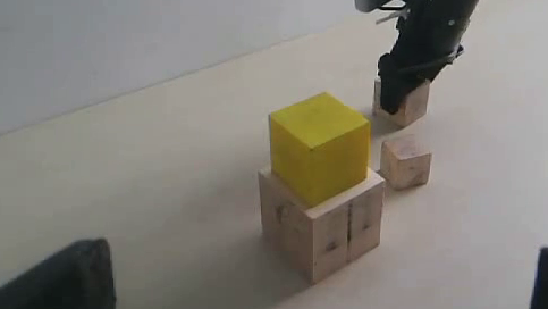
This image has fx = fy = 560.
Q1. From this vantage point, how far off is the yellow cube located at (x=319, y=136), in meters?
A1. 0.428

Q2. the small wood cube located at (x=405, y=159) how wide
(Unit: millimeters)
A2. 53

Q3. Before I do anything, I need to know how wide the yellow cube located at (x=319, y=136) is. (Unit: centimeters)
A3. 8.9

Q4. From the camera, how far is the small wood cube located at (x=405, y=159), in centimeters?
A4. 56.8

